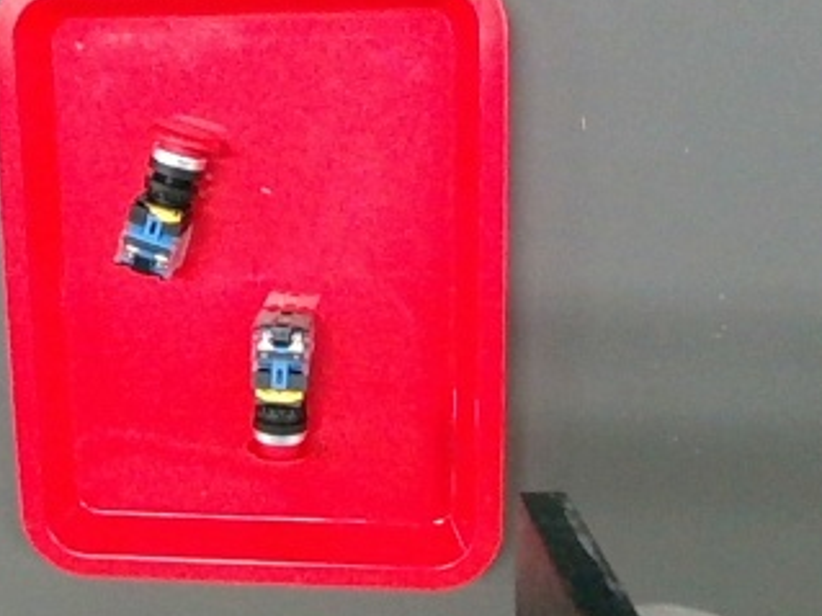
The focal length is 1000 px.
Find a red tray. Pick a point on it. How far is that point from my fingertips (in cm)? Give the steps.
Where the fingertips would meet: at (228, 561), depth ≈ 16.4 cm
Red tray: at (349, 81), depth ≈ 52.5 cm
Ahead = object depth − fingertip depth = 52.5 − 16.4 = 36.1 cm
Right of the fingertips ≈ 4.1 cm
Down from the fingertips ≈ -11.6 cm
Total distance = √(ahead² + right² + down²) = √(36.1² + 4.1² + (-11.6)²) = 38.1 cm
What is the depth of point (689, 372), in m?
0.527
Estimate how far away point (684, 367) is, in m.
0.527
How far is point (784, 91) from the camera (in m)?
0.502
